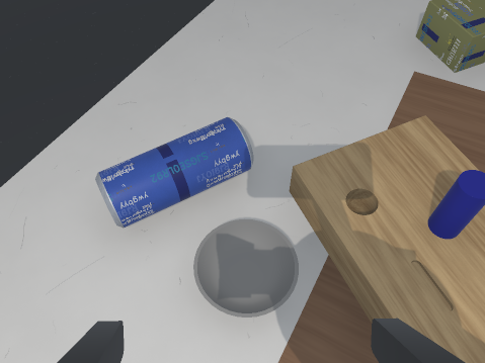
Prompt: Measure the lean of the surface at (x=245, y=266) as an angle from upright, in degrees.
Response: 90 deg.

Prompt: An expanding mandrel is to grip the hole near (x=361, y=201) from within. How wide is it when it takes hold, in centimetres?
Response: 2.5 cm.

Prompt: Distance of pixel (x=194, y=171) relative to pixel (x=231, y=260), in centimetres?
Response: 8.1 cm.

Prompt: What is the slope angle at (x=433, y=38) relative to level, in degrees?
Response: 90 deg.

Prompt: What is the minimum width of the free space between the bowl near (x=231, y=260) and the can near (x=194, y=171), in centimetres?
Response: 3.8 cm.

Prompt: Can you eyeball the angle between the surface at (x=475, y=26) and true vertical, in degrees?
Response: 90 deg.

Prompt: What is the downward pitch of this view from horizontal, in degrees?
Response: 56 deg.

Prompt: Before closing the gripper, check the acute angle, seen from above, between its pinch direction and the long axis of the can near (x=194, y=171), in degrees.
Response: 26 deg.

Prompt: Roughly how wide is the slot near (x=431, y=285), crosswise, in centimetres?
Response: 0.8 cm.

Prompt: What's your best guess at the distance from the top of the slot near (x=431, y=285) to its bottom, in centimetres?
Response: 0.3 cm.

